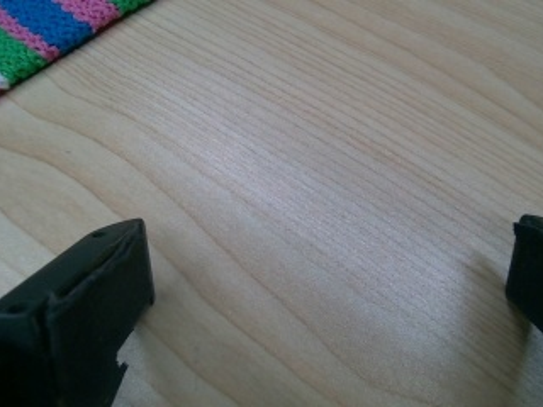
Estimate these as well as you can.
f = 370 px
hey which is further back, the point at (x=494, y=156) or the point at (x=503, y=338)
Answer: The point at (x=494, y=156) is the farther one.
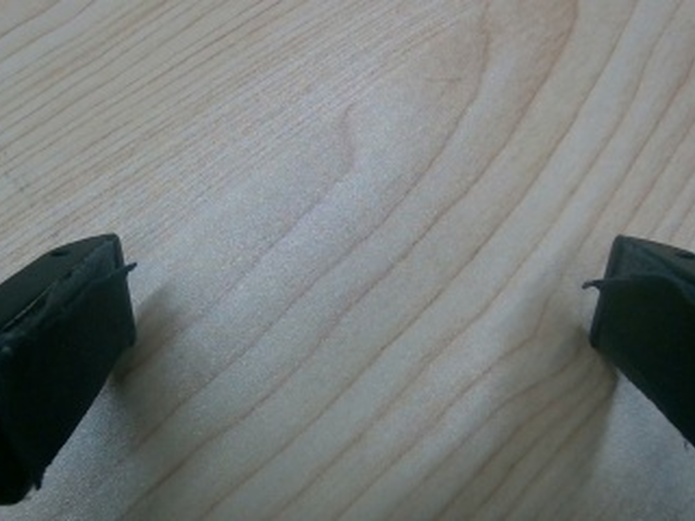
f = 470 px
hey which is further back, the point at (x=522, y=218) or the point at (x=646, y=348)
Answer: The point at (x=522, y=218) is the farther one.
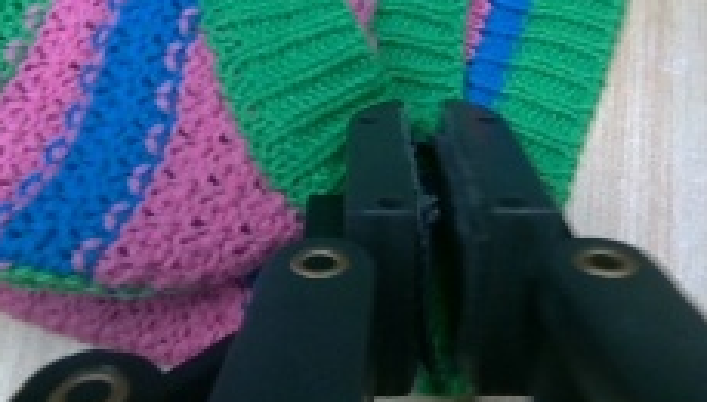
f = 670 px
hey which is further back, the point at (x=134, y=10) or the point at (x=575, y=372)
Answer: The point at (x=134, y=10) is the farther one.
